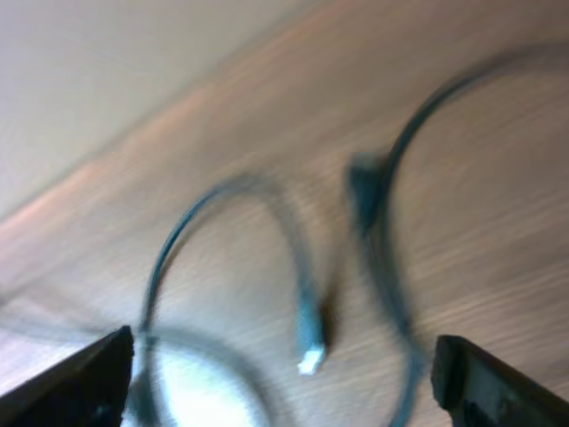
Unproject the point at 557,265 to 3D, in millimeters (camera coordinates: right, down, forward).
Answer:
(128, 24, 177)

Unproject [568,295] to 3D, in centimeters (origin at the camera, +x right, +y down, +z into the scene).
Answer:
(12.9, 3.7, 17.1)

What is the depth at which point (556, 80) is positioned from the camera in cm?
20.6

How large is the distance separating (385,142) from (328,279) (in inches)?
3.58

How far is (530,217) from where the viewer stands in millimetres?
189

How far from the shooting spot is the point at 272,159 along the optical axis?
27.1 centimetres

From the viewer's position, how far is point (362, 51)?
27.0cm

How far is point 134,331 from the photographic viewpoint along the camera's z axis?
0.270 metres

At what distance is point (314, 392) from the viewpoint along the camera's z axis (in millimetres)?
203

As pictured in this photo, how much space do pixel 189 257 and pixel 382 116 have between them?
0.531 ft

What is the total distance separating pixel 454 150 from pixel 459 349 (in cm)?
15.9

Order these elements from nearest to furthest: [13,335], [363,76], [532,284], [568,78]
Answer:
[532,284] → [568,78] → [363,76] → [13,335]

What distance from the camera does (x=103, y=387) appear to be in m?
0.081

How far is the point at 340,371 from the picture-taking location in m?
0.201

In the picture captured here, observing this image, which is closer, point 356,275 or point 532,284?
point 532,284

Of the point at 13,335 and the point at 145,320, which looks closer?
the point at 145,320

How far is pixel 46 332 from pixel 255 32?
0.966ft
